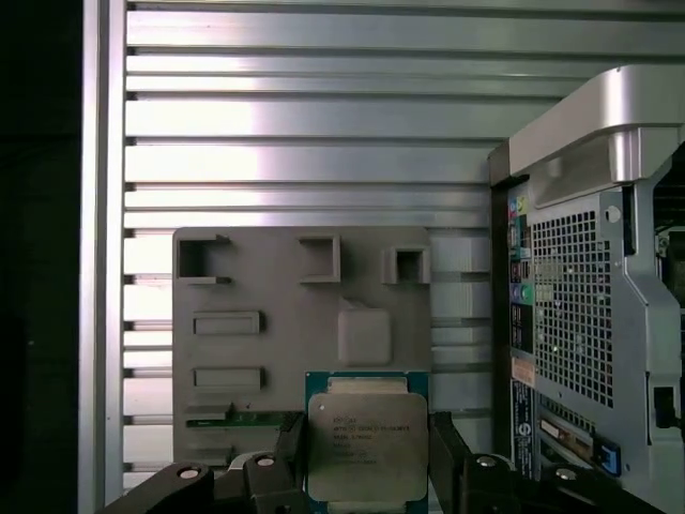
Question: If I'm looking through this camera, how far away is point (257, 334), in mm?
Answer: 357 mm.

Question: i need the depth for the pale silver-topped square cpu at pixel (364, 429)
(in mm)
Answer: 151 mm.

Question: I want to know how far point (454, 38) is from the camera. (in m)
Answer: 0.376 m.

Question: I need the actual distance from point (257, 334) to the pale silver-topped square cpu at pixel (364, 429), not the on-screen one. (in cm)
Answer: 22.1 cm.

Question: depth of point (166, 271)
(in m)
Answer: 0.362 m.

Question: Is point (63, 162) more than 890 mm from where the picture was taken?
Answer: Yes.

